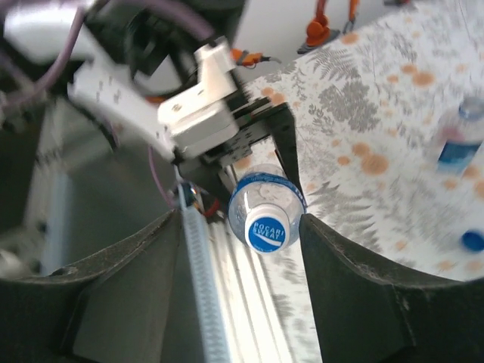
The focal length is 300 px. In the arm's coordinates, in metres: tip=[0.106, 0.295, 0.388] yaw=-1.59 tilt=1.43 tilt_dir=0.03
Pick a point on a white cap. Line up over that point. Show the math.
White cap: at (268, 221)
Going straight down, the gripper lands at: (269, 250)
Gap right in the picture: about 0.003 m
Gap up in the picture: about 0.017 m
Picture right, in the arm's axes = (cos(yaw), sin(yaw)) = (cos(-1.59), sin(-1.59)) = (-0.019, -1.000)
Picture up, in the arm's axes = (-sin(yaw), cos(yaw)) = (1.000, -0.019)
Move = gap right * picture right + gap up * picture up = 0.003 * (-0.019, -1.000) + 0.017 * (1.000, -0.019) = (0.017, -0.003) m
New position = tip + move = (0.106, 0.295) + (0.017, -0.003) = (0.123, 0.292) m
Distance to move = sqrt(0.017^2 + (-0.003)^2) = 0.017 m
Lined up before moving (within 0.02 m)? 0.017 < 0.02, so yes
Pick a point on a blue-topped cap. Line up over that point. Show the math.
Blue-topped cap: at (473, 238)
Going straight down, the gripper lands at: (269, 250)
Gap right in the picture: about 0.220 m
Gap up in the picture: about 0.093 m
Picture right, in the arm's axes = (cos(yaw), sin(yaw)) = (cos(-1.59), sin(-1.59)) = (-0.019, -1.000)
Picture up, in the arm's axes = (-sin(yaw), cos(yaw)) = (1.000, -0.019)
Move = gap right * picture right + gap up * picture up = 0.220 * (-0.019, -1.000) + 0.093 * (1.000, -0.019) = (0.089, -0.222) m
New position = tip + move = (0.106, 0.295) + (0.089, -0.222) = (0.195, 0.073) m
Distance to move = sqrt(0.089^2 + (-0.222)^2) = 0.239 m
Lined up before moving (within 0.02 m)? 0.239 >= 0.02, so no
